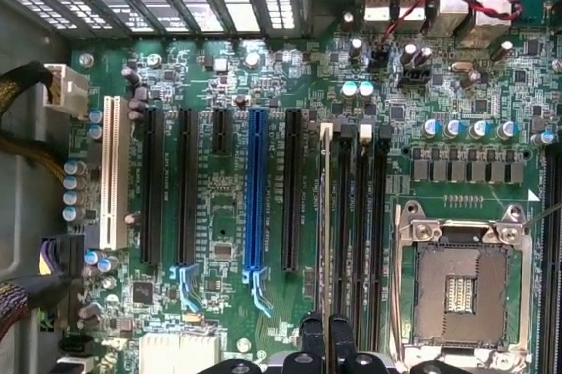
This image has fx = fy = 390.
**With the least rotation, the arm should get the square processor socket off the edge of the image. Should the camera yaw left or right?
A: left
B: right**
A

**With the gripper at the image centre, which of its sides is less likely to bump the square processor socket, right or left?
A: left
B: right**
A

